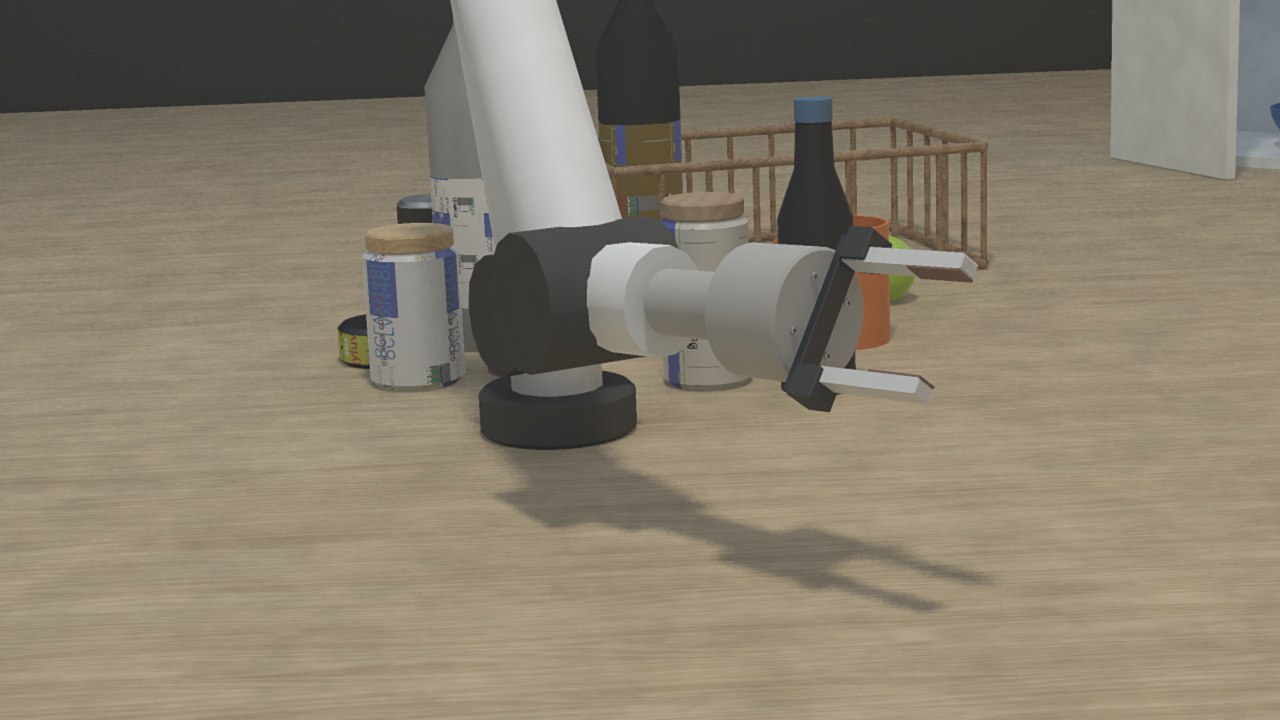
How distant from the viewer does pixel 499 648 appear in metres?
1.098

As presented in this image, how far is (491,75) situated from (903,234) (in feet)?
3.302

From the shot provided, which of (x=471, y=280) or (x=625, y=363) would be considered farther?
(x=625, y=363)

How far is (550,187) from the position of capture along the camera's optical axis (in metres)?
1.320

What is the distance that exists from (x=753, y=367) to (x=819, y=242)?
43.3 cm

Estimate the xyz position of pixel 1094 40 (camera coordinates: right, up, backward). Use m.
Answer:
(0.936, 0.658, -4.215)

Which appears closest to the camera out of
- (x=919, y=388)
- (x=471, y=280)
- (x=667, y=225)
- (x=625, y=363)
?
(x=919, y=388)

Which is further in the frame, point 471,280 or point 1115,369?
point 1115,369

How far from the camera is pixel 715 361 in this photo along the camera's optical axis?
1.635 meters

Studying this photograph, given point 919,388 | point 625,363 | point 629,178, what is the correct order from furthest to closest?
point 629,178
point 625,363
point 919,388

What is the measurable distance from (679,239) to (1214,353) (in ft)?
1.524

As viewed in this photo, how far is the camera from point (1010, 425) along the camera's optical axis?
1.506m

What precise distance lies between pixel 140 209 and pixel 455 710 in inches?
74.39

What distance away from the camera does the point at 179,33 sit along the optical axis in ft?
13.718

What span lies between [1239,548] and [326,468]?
631mm

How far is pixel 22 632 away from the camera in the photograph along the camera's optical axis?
1151mm

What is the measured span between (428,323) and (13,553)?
1.509 ft

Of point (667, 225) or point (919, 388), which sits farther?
point (667, 225)

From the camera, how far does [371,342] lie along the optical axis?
1688 mm

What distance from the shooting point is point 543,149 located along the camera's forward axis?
4.395 ft

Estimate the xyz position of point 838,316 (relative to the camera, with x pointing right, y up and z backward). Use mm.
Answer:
(114, 25, -1176)

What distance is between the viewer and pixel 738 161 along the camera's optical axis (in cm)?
202.1

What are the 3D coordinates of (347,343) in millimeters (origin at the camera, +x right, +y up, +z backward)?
(-253, 14, -1771)
